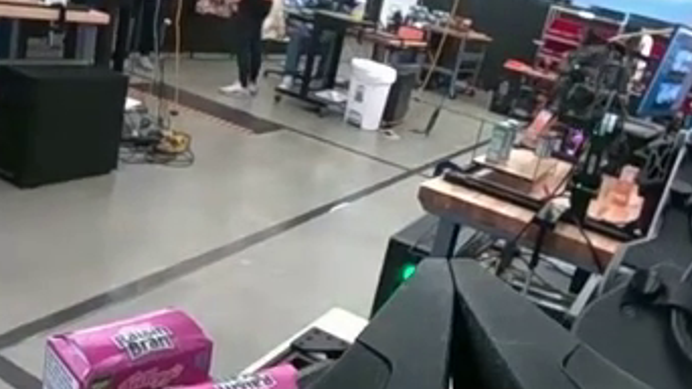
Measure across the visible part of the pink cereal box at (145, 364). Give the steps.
Actual size ≈ 8.1 cm
Edges: (45, 364), (209, 364)
Size in pixels = 209 - 45 = 164 px
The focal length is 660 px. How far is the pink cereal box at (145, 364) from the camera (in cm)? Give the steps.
Depth = focal length · actual size / size in pixels = 660 · 8.1 / 164 = 32.6 cm
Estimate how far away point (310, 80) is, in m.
5.944
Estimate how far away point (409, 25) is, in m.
5.694
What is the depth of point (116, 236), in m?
2.961
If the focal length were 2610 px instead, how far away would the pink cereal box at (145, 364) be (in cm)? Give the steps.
Depth = focal length · actual size / size in pixels = 2610 · 8.1 / 164 = 128.9 cm
